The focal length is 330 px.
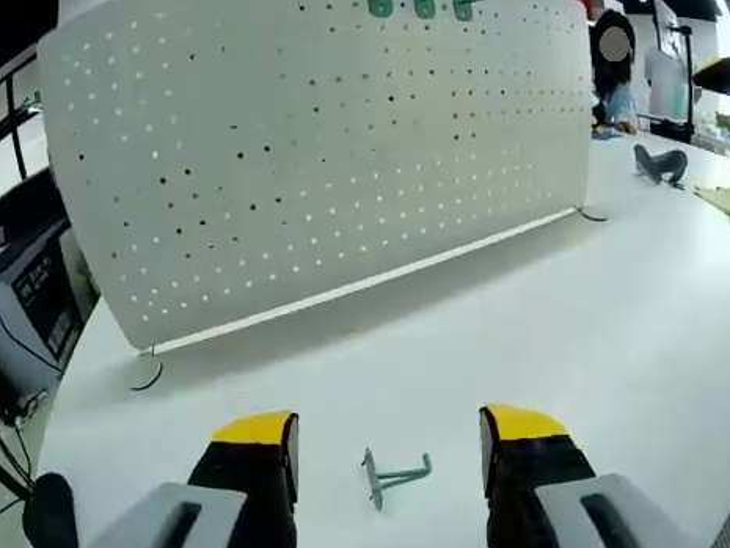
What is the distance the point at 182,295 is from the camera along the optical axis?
0.310m

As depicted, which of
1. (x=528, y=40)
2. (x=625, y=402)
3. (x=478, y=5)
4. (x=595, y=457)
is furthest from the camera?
(x=528, y=40)

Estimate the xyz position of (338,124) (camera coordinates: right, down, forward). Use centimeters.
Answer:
(-2.7, -14.1, 29.3)

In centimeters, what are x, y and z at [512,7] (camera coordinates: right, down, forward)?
(17.9, -33.1, 28.2)

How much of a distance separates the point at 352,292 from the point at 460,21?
33.7 cm

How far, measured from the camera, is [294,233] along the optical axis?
328 mm

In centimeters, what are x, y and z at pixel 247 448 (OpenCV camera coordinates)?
(-3.5, 5.1, 8.3)

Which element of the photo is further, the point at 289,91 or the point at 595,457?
the point at 289,91

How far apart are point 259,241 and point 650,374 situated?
1.278 ft

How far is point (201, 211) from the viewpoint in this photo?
282mm

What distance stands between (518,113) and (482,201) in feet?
0.423

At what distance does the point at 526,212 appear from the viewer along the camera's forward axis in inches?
17.30

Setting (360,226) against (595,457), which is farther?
(360,226)

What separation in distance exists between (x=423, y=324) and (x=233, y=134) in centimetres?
25.3

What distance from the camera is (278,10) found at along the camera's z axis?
0.718ft

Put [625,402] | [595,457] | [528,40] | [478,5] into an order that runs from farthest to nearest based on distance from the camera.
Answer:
[528,40], [478,5], [625,402], [595,457]

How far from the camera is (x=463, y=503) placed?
0.164 metres

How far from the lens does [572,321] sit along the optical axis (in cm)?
27.9

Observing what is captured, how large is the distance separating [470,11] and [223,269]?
1.281 ft

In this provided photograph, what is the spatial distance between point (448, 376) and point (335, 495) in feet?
0.433

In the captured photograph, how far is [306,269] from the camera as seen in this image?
0.351 meters

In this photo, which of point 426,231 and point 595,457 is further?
point 426,231

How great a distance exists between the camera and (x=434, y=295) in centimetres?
35.5
